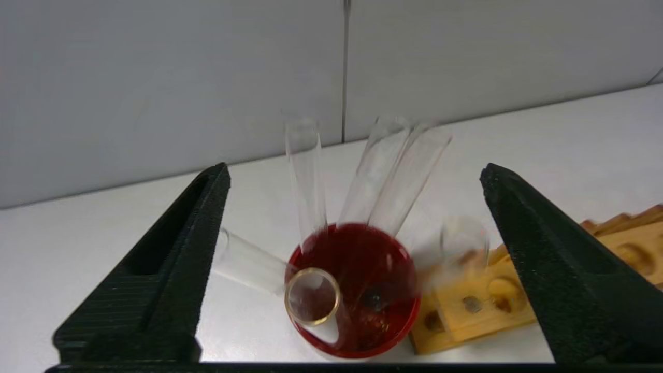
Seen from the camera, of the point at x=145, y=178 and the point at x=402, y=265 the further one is the point at x=145, y=178.
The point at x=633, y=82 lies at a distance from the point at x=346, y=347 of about 486 mm.
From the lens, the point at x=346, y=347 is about 191 mm away.
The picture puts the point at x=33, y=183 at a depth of 331 mm.
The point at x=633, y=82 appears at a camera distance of 414 mm.
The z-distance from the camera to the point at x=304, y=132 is 354 mm.
